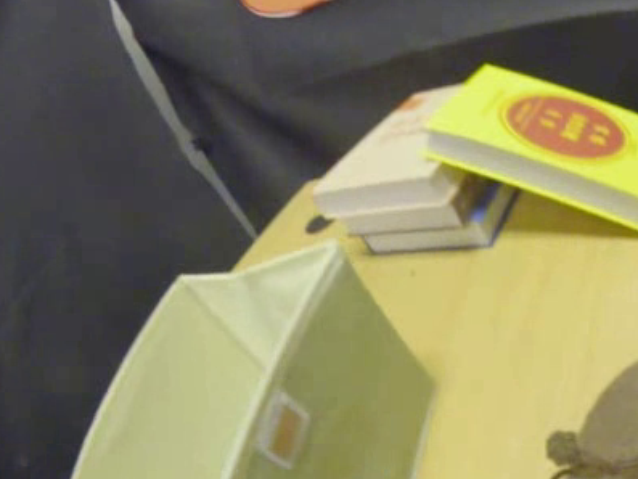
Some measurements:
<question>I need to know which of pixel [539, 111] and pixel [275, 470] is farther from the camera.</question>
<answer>pixel [539, 111]</answer>
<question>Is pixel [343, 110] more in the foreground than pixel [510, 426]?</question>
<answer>no</answer>
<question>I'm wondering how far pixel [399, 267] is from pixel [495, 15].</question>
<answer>44.3 cm</answer>
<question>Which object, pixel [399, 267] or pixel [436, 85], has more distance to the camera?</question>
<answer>pixel [436, 85]</answer>
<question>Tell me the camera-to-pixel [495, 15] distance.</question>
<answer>69.3 cm</answer>
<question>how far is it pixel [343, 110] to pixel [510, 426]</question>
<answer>73.5 cm</answer>
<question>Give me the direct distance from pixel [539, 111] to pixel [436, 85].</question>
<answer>32.4 cm</answer>
